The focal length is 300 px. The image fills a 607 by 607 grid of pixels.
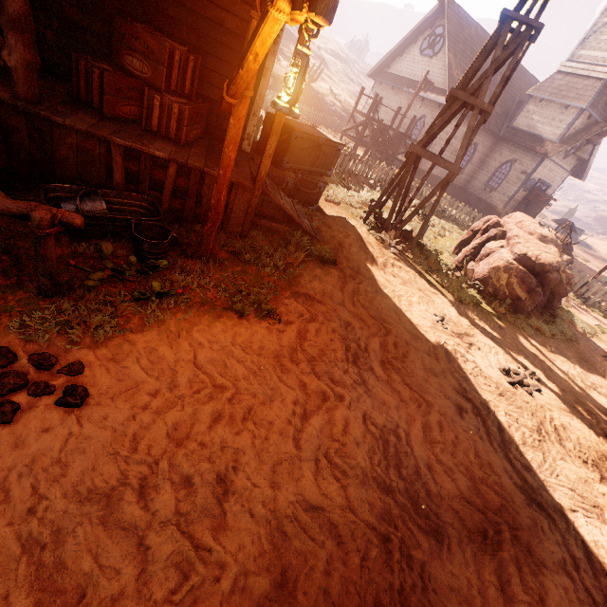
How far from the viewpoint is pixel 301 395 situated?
133 inches

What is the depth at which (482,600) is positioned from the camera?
2.48 metres

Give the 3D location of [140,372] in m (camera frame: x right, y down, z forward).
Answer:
(-1.51, 0.64, 2.81)

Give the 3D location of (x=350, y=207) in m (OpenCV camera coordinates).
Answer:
(1.59, -3.26, 10.29)

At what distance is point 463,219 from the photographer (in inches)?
620

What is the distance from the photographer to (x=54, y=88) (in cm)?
462

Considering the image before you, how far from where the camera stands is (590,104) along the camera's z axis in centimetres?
1862

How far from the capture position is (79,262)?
356 centimetres

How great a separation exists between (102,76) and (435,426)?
6.52m

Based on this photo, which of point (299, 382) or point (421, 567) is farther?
point (299, 382)

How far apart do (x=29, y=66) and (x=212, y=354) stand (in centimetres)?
415

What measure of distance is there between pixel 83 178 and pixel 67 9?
8.75ft

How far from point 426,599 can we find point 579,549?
2.20 meters

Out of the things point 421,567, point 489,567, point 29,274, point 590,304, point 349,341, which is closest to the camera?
point 421,567

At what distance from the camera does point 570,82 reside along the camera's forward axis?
19.7m

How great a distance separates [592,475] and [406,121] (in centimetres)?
2544

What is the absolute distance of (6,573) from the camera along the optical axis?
65.0 inches

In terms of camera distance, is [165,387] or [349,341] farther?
[349,341]

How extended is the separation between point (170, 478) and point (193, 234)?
374cm

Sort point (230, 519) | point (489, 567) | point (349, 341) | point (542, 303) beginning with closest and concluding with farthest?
1. point (230, 519)
2. point (489, 567)
3. point (349, 341)
4. point (542, 303)

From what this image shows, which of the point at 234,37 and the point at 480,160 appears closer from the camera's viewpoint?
the point at 234,37

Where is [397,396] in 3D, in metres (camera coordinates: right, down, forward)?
(1.24, 1.23, 3.98)

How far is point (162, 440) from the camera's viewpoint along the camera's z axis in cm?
246
